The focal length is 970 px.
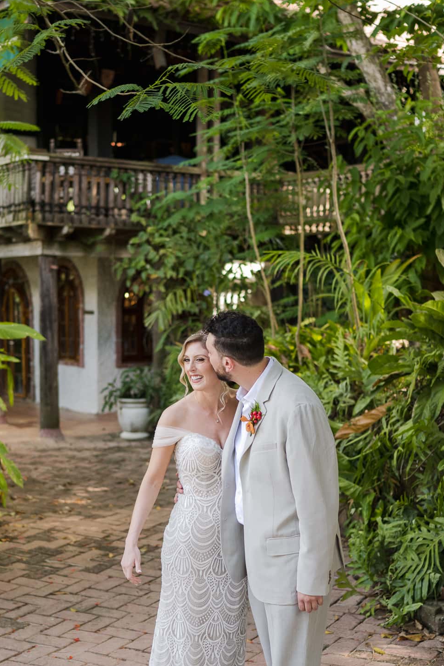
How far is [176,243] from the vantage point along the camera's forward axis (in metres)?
13.1

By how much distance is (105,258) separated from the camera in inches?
654

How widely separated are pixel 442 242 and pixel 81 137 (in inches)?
398

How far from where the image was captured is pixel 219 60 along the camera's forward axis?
5.76m

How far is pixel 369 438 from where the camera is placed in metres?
6.38

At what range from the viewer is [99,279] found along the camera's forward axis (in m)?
16.5

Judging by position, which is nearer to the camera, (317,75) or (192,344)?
(192,344)

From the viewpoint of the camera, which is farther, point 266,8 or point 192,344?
point 266,8

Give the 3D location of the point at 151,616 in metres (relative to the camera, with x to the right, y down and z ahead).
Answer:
(-0.44, 1.78, 5.99)

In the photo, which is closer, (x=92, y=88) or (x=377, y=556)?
(x=377, y=556)

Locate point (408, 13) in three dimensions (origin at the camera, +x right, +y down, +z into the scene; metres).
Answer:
(1.43, -2.44, 7.61)

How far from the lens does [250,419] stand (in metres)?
3.58

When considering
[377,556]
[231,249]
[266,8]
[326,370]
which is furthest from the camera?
[231,249]

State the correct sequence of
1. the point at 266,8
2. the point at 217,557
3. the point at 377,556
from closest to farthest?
the point at 217,557, the point at 377,556, the point at 266,8

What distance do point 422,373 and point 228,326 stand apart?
2.60 meters

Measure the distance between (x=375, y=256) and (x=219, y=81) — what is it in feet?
14.4

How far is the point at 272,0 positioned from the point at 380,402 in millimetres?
5525

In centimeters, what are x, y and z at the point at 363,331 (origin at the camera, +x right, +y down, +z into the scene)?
(107, -1, 736)

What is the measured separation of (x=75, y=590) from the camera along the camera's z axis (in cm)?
651

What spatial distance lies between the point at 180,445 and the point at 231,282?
8.67 metres

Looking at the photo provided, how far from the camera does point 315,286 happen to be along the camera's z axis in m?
12.4

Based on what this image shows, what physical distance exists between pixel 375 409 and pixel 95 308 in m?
10.8

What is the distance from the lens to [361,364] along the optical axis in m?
7.14
